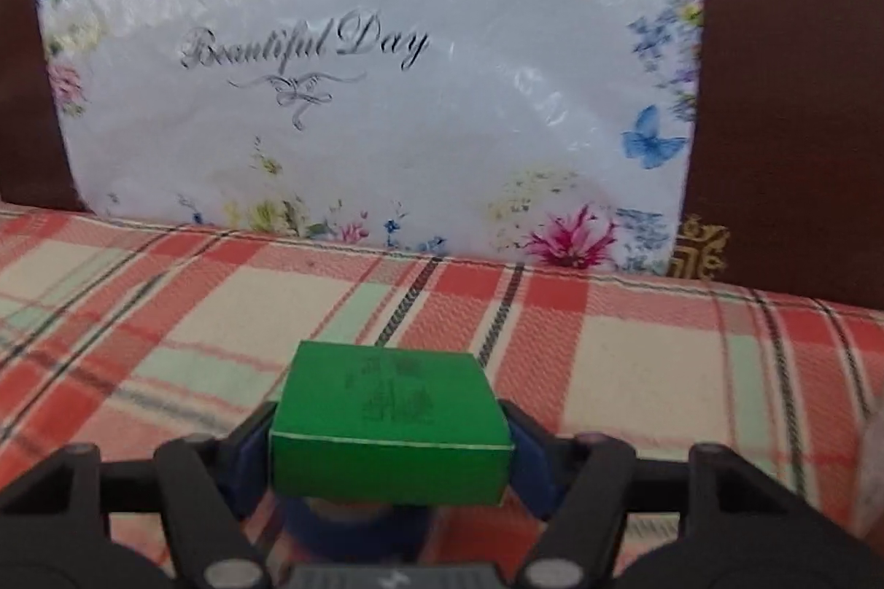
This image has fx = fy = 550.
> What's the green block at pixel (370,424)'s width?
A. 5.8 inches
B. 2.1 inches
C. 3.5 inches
B. 2.1 inches
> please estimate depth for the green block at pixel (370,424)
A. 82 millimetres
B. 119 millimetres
B. 119 millimetres
